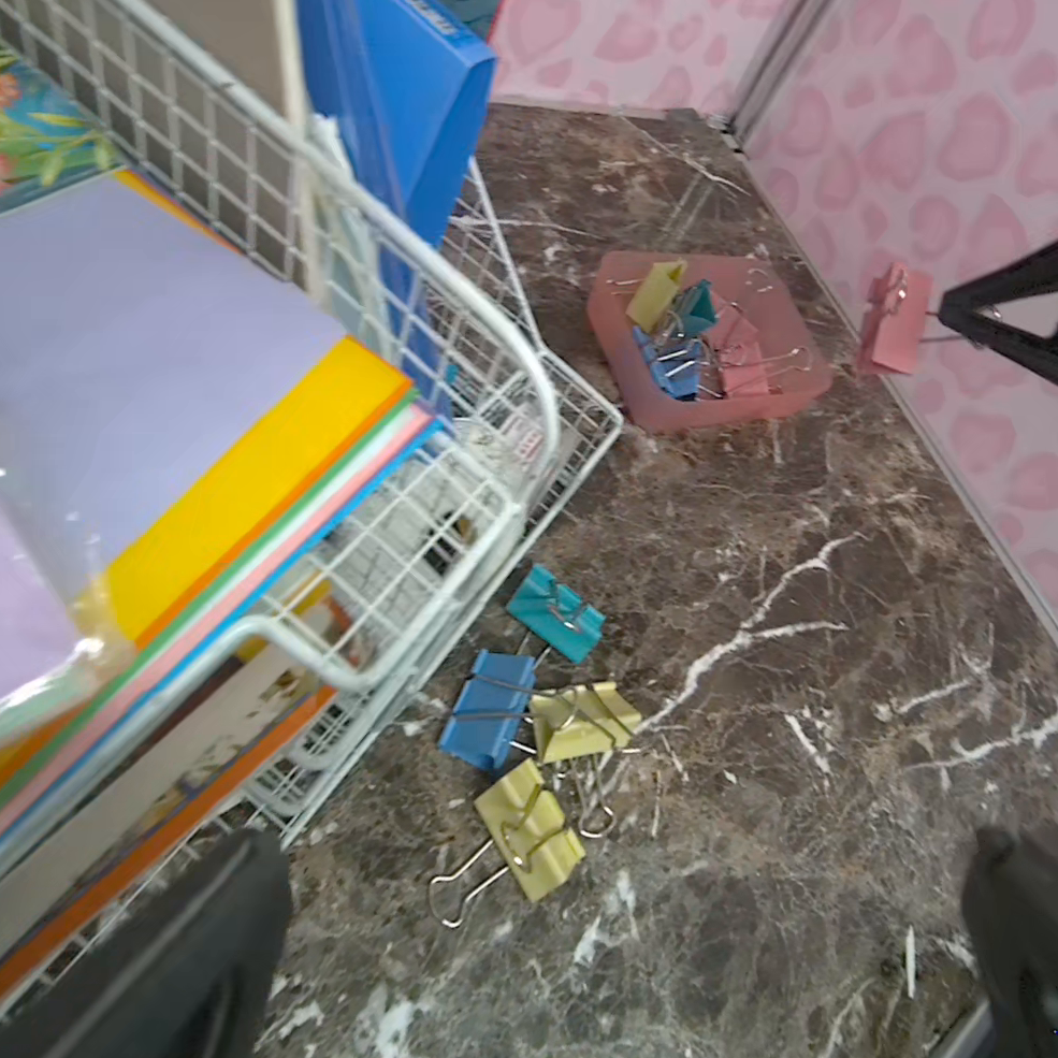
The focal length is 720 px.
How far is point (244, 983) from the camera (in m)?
0.084
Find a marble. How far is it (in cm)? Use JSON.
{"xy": [846, 677], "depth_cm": 48.4}
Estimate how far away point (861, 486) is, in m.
0.595
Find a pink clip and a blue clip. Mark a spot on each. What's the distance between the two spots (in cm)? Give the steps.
Pink clip: at (897, 314), depth ≈ 35.6 cm
Blue clip: at (575, 627), depth ≈ 36.4 cm
Difference in the image plane ≈ 21.7 cm
Depth difference = 36.4 - 35.6 = 0.8 cm
Straight-line distance = √(difference in the image plane² + depth difference²) = √(21.7² + 0.8²) = 21.7 cm
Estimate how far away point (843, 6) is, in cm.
75.2
